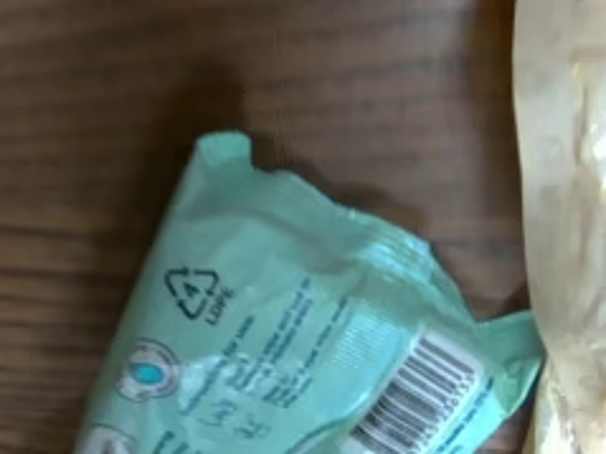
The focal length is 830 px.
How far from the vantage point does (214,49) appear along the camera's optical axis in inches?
6.11

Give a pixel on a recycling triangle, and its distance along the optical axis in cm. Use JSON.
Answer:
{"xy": [201, 292], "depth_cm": 14.0}

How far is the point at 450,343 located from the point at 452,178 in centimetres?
3.4

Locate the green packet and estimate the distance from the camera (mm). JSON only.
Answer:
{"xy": [275, 450], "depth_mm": 141}

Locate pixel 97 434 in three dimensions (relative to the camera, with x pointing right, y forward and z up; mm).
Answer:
(-37, 144, -37)

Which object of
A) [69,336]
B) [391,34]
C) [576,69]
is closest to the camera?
[576,69]

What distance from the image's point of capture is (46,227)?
0.167 metres

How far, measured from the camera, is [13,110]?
6.30 inches

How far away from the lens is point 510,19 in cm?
15.1

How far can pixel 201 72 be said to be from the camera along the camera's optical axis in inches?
6.16

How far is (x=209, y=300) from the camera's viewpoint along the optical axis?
13.9 centimetres

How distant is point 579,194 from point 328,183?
0.160 feet

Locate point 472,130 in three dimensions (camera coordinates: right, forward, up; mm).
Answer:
(32, 158, 18)

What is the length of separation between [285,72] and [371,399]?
62 mm

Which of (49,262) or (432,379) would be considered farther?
(49,262)

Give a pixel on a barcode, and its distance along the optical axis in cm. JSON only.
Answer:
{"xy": [417, 396], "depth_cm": 14.1}

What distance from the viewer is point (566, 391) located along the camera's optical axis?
5.93 inches

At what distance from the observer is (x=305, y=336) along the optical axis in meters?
0.138

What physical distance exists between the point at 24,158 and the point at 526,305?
105 mm
